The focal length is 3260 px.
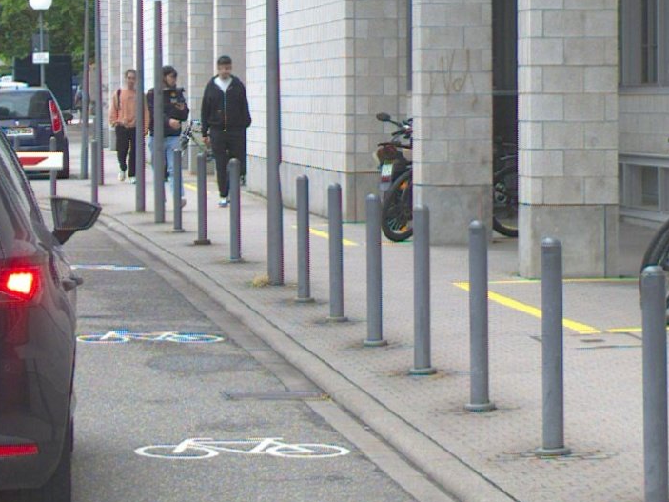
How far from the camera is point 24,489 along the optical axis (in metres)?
9.64

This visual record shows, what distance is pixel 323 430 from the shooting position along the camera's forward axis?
14480mm

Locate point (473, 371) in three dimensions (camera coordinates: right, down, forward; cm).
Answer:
(71, 61, 1669)

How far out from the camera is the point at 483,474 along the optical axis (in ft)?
41.3

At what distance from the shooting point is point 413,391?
1577 cm

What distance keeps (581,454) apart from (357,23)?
902 inches

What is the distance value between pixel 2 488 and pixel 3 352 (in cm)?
40

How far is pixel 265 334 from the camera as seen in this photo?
19830mm

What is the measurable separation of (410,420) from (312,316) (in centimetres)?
581

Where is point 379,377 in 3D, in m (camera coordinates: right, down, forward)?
(0.23, 0.63, 16.55)

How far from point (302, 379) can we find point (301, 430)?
7.28 ft

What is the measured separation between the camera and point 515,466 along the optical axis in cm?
1276

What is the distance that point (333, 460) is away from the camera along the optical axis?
13.2m

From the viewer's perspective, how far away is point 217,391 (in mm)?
16189

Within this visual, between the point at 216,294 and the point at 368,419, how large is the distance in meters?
8.55

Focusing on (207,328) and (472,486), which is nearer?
(472,486)

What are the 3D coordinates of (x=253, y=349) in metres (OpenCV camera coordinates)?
(-0.46, 0.55, 18.58)

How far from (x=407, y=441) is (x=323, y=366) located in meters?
3.49

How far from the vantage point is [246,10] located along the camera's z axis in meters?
50.2
